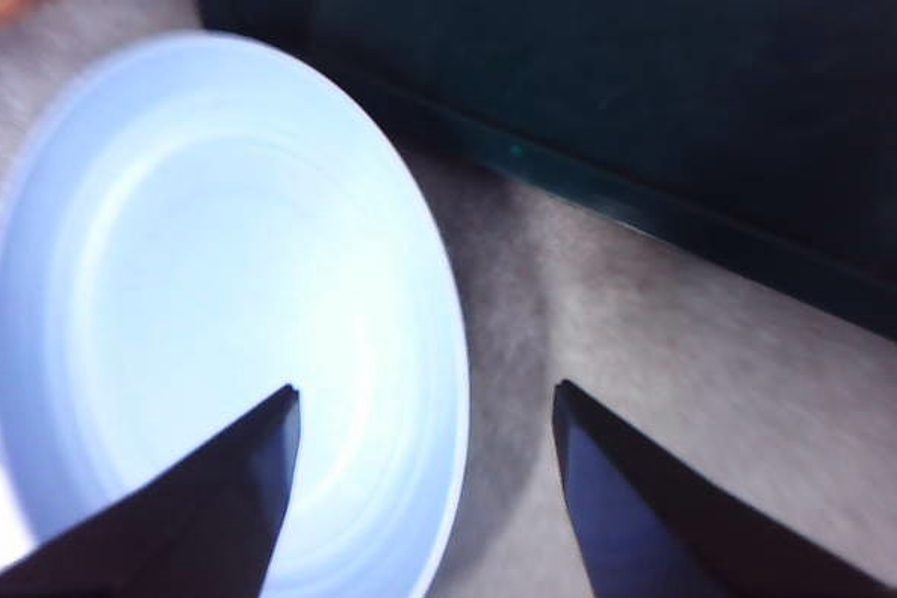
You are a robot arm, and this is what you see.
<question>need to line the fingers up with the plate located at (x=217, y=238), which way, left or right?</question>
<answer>Left</answer>
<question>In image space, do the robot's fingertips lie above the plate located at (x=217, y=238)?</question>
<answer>No</answer>
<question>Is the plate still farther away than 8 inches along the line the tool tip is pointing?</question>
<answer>No</answer>
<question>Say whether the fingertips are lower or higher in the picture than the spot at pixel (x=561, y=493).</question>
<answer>Higher</answer>
